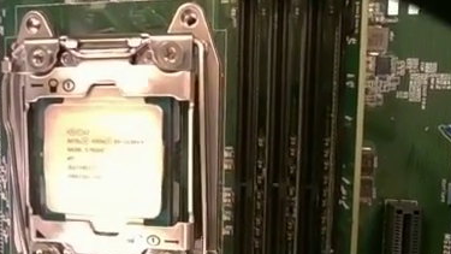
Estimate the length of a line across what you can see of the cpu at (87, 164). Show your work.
Physical size ≈ 4.2 cm
Edges: (43, 164), (162, 164)
Size in the image = 162 - 43 = 119 px
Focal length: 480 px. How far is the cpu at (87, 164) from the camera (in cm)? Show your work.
Depth = focal length * physical size / size in the image = 480 * 4.2 / 119 = 16.9 cm
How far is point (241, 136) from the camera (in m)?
0.154
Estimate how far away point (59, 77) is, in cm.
16.0
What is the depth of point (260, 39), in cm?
14.9
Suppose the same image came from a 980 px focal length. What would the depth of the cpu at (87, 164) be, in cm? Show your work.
Depth = focal length * physical size / size in the image = 980 * 4.2 / 119 = 34.6 cm
